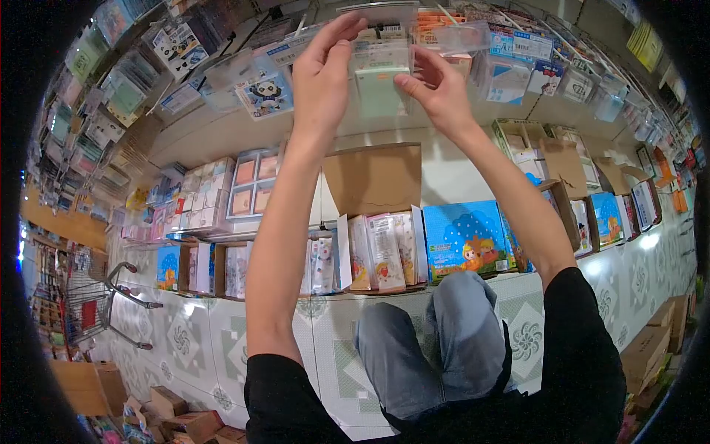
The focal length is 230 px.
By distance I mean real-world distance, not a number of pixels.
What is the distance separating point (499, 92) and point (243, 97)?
17.90 inches

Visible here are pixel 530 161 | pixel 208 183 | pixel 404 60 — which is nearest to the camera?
pixel 404 60

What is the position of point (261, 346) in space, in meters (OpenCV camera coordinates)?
(-0.133, 0.155, 0.235)

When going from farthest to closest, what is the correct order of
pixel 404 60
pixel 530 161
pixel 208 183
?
pixel 208 183, pixel 530 161, pixel 404 60

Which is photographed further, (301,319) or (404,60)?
(301,319)

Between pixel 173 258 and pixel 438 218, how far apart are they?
1.227 metres

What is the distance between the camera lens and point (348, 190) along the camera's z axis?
597 millimetres

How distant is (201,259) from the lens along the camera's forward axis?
78.1cm

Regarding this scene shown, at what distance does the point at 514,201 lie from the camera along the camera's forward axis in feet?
0.873

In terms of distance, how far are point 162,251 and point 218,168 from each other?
607mm

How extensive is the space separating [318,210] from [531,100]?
3.207 feet

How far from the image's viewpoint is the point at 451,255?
61.2cm

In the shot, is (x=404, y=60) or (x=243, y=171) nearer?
(x=404, y=60)

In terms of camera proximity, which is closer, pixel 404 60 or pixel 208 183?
pixel 404 60

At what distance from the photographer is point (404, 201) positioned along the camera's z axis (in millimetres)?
641

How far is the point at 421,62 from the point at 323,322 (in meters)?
0.889

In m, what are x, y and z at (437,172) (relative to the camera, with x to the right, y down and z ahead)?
(0.249, -0.181, 0.752)

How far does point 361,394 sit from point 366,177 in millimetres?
833

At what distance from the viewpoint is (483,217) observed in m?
0.628

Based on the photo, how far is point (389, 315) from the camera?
0.561 metres

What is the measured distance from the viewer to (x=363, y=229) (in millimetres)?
676

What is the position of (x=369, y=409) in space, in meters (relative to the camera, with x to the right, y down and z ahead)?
(0.014, 0.776, 0.716)

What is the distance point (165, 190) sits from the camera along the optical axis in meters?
0.829
